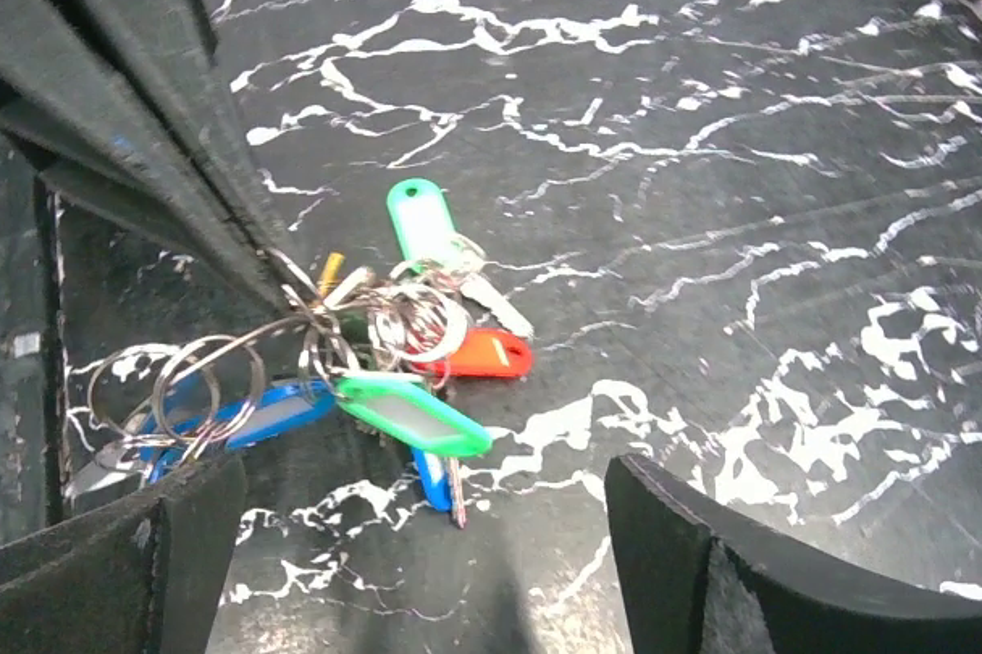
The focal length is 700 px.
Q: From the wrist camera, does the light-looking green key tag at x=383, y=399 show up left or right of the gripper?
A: Left
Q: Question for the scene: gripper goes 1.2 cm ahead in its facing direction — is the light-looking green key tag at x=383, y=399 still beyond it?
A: Yes
